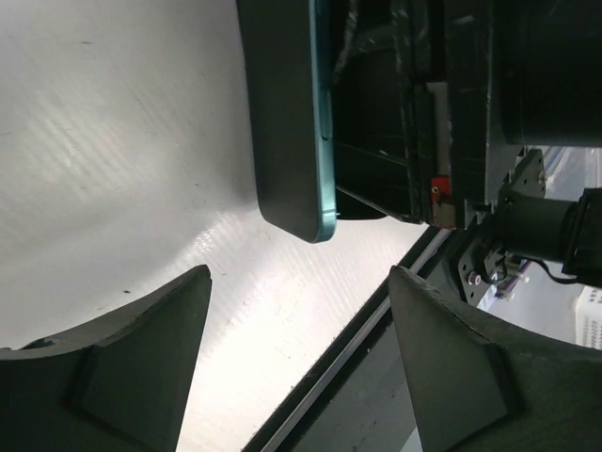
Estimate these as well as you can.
camera range to the spot at pixel [192, 323] (mm) = 127
the spot at pixel [165, 146] camera depth (mm) = 168
the spot at pixel [194, 172] compared to the spot at pixel [307, 52], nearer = spot at pixel [307, 52]
distance from the spot at pixel [194, 172] to the spot at pixel [165, 146] (mm) = 18
the spot at pixel [393, 98] observed depth (mm) = 126
the spot at pixel [484, 298] depth (mm) = 405
the spot at pixel [181, 161] z distance from camera (mm) = 174
